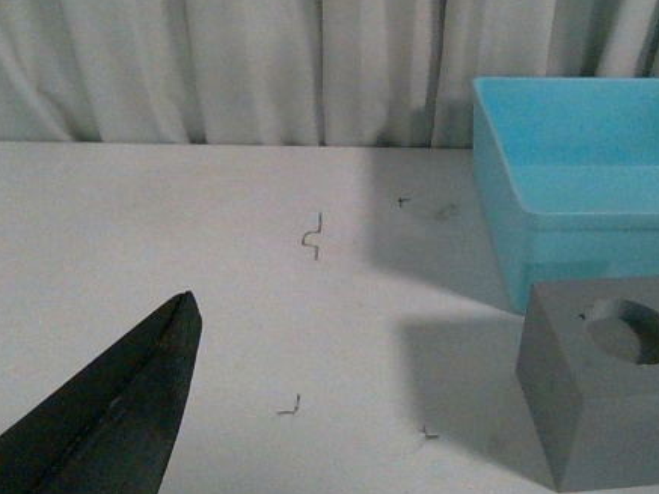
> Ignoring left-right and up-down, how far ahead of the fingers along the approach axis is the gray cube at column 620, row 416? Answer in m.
0.126
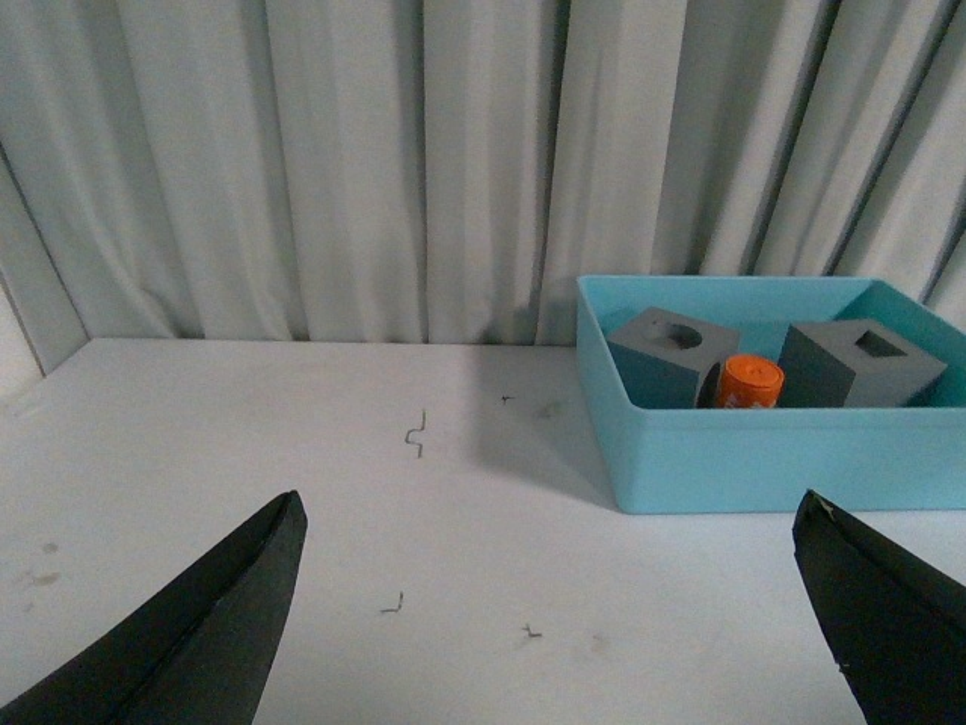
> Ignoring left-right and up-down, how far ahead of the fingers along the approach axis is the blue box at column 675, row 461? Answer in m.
0.261
